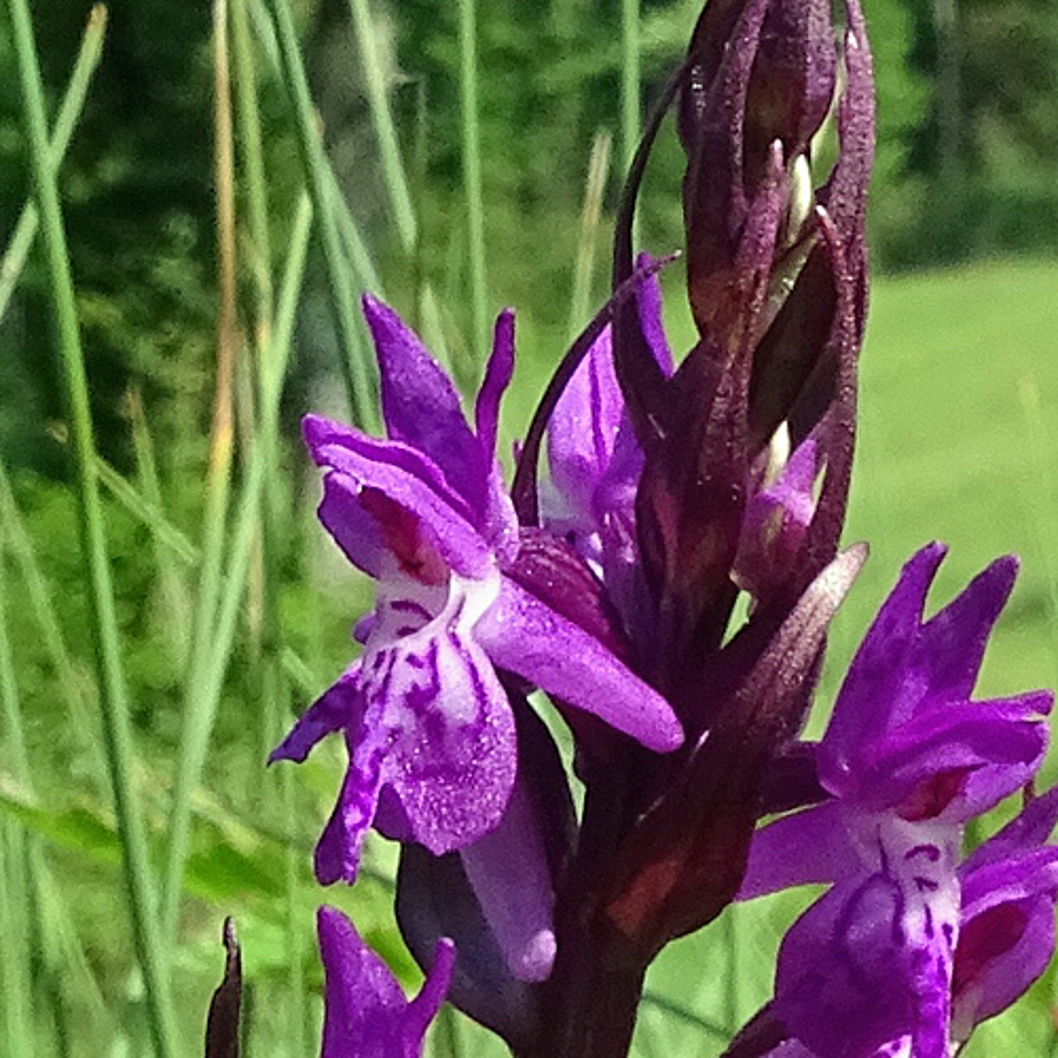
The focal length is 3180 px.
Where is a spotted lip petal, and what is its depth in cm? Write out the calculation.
Location: (424, 750)
Opposite edges: (350, 881), (462, 604)
Size in the image = √((462 − 350)² + (881 − 604)²) = 299 px
True size ≈ 1.0 cm
Depth = focal length × true size / size in the image = 3180 × 1.0 / 299 = 10.6 cm
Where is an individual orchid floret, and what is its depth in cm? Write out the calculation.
Location: (443, 616)
Opposite edges: (392, 312), (460, 845)
Size in the image = √((460 − 392)² + (845 − 312)²) = 537 px
True size ≈ 1.9 cm
Depth = focal length × true size / size in the image = 3180 × 1.9 / 537 = 11.3 cm
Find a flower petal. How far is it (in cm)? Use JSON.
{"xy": [879, 673], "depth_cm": 11.6}
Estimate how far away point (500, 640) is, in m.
0.113
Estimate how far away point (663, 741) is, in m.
0.112
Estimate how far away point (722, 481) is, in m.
0.115
